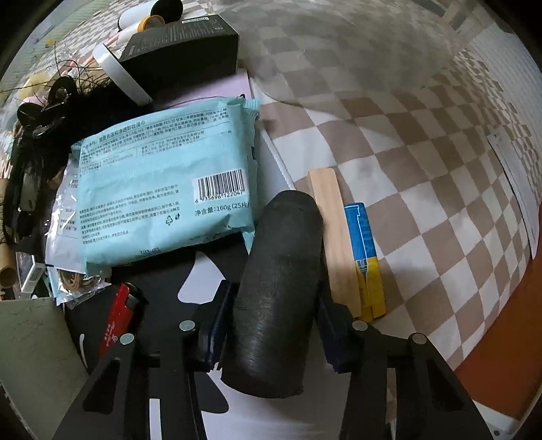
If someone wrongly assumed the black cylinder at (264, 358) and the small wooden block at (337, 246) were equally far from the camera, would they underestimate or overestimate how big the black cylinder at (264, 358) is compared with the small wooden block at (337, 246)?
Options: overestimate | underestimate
overestimate

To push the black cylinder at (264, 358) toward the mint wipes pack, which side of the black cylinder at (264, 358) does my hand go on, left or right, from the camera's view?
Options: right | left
right

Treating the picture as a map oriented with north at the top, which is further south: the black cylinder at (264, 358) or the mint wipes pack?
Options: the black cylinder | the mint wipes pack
the black cylinder

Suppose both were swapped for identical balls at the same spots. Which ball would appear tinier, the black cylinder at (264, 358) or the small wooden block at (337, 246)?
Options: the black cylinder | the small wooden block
the small wooden block

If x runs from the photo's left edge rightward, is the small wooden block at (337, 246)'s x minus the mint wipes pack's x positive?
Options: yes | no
yes

